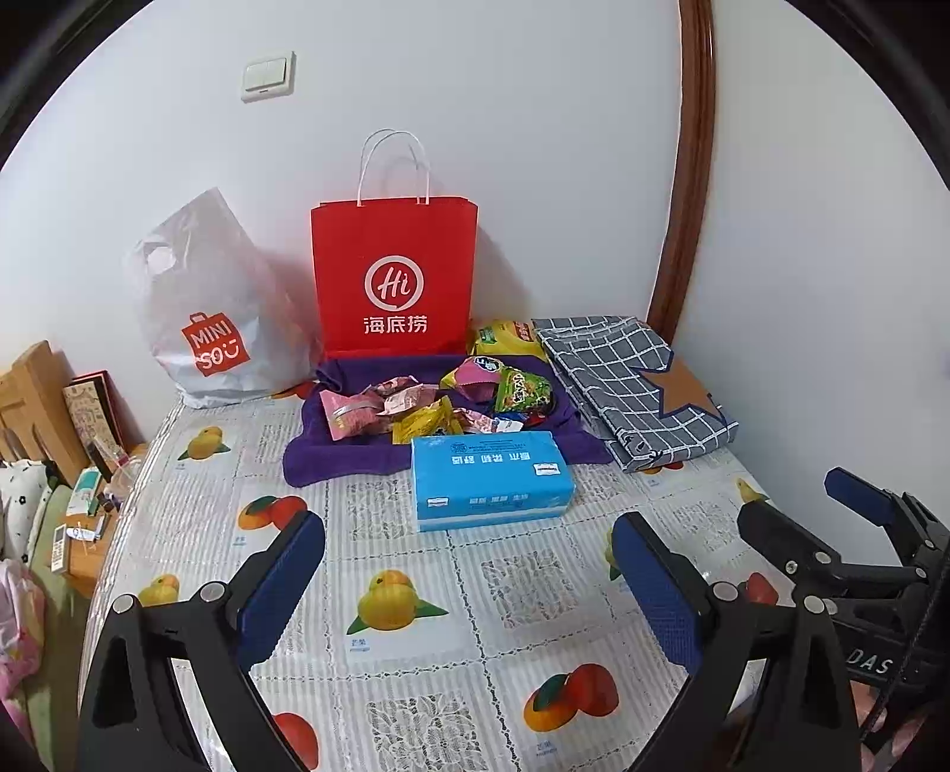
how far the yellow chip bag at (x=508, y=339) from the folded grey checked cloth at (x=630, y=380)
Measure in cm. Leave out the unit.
22.2
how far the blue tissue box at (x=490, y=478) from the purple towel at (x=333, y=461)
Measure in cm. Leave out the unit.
17.8
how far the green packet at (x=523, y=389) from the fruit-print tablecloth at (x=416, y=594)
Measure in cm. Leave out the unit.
28.5
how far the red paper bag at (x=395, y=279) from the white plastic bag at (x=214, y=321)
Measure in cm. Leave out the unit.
26.7
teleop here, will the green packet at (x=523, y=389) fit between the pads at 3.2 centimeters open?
No.
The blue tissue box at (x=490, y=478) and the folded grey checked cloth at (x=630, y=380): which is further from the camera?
folded grey checked cloth
